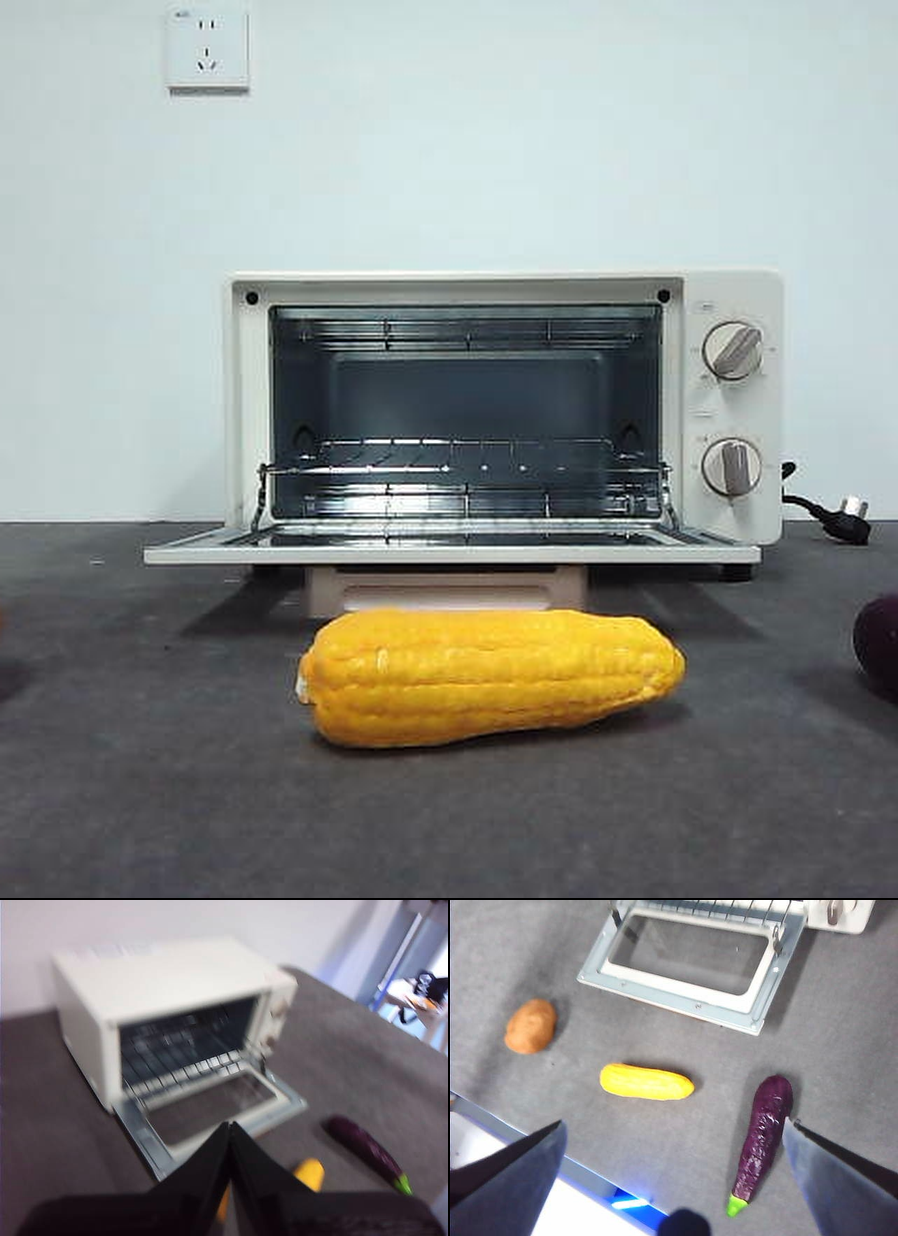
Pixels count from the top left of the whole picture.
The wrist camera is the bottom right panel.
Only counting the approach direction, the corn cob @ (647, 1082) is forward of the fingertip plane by 10.3 in.
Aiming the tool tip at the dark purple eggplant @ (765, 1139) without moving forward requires 3.8 in right and 5.2 in down.
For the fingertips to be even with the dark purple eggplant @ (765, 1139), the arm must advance 7.3 in.
